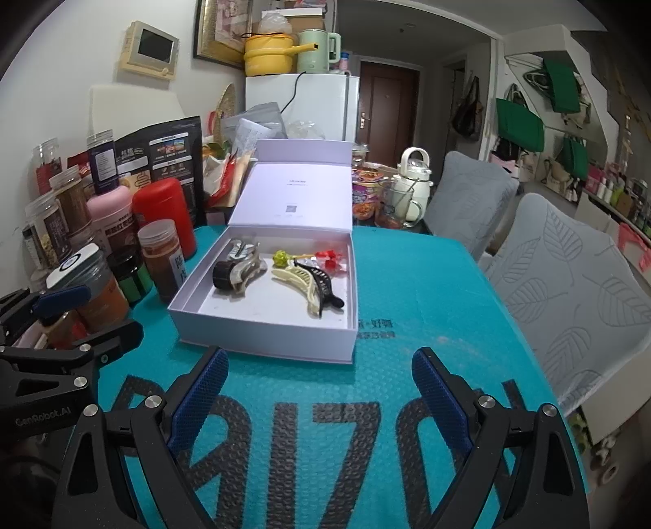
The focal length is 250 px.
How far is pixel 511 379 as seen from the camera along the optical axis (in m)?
0.245

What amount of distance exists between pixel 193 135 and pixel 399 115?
12.469ft

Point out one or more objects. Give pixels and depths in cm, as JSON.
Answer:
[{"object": "white teapot", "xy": [412, 182], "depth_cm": 56.1}, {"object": "open white box", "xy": [260, 332], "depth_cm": 25.9}, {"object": "cream hair clip", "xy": [298, 286], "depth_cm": 38.3}, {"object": "green-headed pin", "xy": [280, 257], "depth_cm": 41.2}, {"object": "black hair clip", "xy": [322, 286], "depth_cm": 35.2}, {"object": "small red clip", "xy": [330, 257], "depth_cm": 41.1}]

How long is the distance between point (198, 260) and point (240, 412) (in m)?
0.313

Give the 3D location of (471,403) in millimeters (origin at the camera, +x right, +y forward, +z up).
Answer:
(54, 69, -45)

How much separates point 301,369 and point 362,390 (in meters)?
0.073

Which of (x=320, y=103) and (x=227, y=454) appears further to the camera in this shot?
(x=320, y=103)

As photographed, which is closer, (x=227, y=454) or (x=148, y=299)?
(x=227, y=454)

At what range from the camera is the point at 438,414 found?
0.083 metres

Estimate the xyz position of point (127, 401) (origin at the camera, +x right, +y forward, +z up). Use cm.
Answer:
(-22.7, 20.3, -14.6)

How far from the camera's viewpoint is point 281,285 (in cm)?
38.7

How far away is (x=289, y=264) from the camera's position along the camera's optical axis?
0.430 metres

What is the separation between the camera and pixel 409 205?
21.15 inches

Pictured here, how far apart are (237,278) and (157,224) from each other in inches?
5.81

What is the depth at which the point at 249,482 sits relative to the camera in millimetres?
164

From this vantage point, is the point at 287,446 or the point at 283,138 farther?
the point at 283,138

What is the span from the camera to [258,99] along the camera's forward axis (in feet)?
2.909

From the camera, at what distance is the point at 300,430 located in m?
0.212
